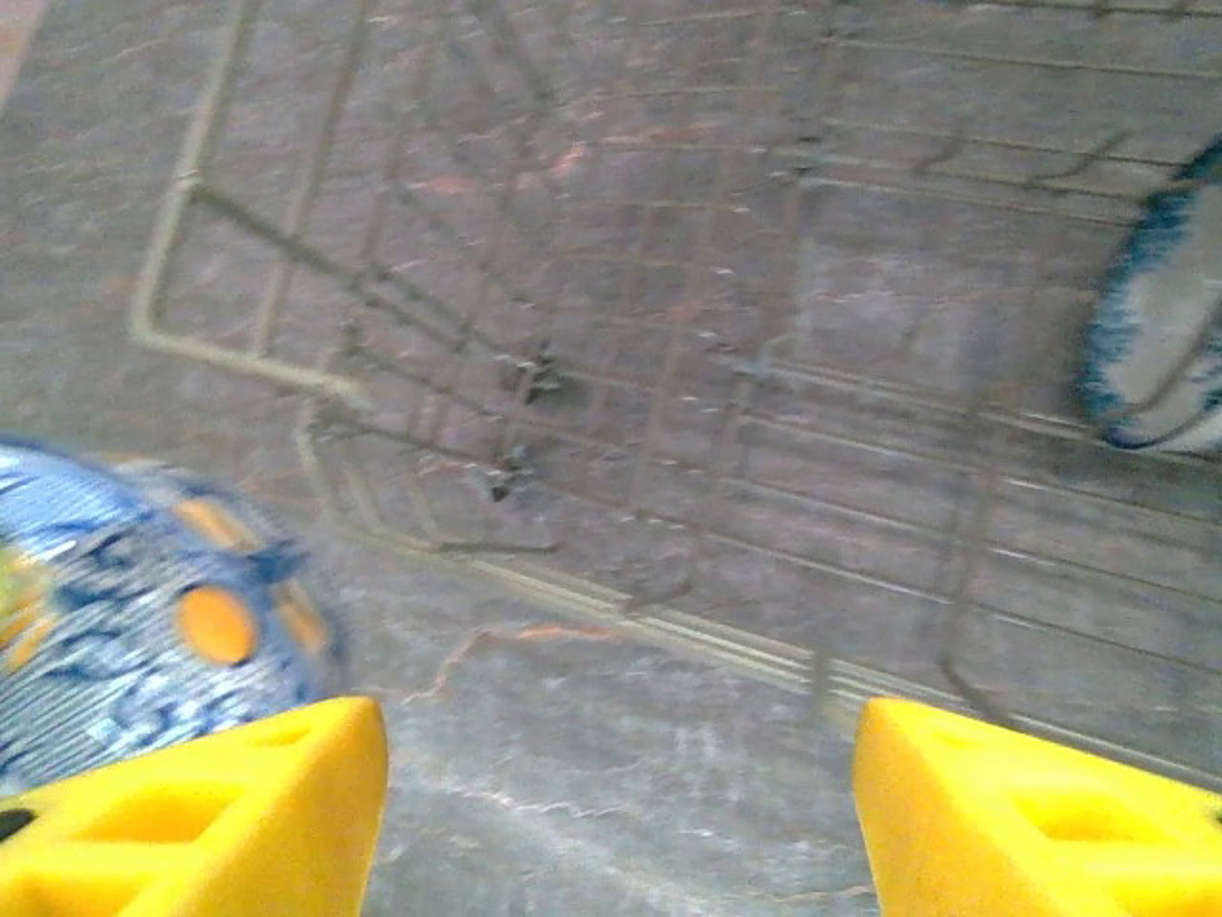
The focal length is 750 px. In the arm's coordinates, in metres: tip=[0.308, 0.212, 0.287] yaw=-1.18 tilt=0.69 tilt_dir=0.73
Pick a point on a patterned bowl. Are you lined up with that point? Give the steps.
Patterned bowl: pixel (1152, 277)
Spot straight below the gripper: (776, 633)
Error right in the image ≈ 0.162 m
Error up in the image ≈ 0.145 m
Image right, in the arm's axes = (cos(yaw), sin(yaw)) = (cos(-1.18), sin(-1.18)) = (0.381, -0.925)
Image up, in the arm's axes = (-sin(yaw), cos(yaw)) = (0.925, 0.381)
Move = error right × image right + error up × image up = 0.162 × (0.381, -0.925) + 0.145 × (0.925, 0.381) = (0.196, -0.095) m
Target = tip + move = (0.308, 0.212) + (0.196, -0.095) = (0.504, 0.117) m
Distance to move = √(0.196² + (-0.095)²) = 0.218 m
Lined up (within 0.02 m)? 0.218 ≥ 0.02, so no
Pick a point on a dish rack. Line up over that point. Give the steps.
Dish rack: pixel (669, 316)
Spot straight below the gripper: (776, 633)
Error right in the image ≈ -0.048 m
Error up in the image ≈ 0.160 m
Image right, in the arm's axes = (cos(yaw), sin(yaw)) = (cos(-1.18), sin(-1.18)) = (0.381, -0.925)
Image up, in the arm's axes = (-sin(yaw), cos(yaw)) = (0.925, 0.381)
Move = error right × image right + error up × image up = -0.048 × (0.381, -0.925) + 0.160 × (0.925, 0.381) = (0.130, 0.105) m
Target = tip + move = (0.308, 0.212) + (0.130, 0.105) = (0.438, 0.317) m
Distance to move = √(0.130² + 0.105²) = 0.167 m
Already lined up (within 0.02 m)? 0.167 ≥ 0.02, so no
